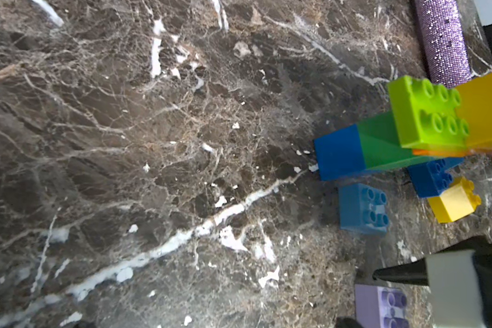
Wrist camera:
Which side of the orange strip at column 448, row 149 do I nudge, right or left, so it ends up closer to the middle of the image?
right

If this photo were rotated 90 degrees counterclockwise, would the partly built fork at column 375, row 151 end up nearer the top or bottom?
top

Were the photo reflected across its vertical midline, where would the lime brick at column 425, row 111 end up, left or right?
left

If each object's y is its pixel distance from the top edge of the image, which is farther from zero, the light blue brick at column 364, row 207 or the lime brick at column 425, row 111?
the light blue brick

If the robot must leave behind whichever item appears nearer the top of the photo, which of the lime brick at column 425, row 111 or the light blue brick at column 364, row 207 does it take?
the light blue brick

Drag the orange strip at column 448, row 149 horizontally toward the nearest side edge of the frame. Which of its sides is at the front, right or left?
right

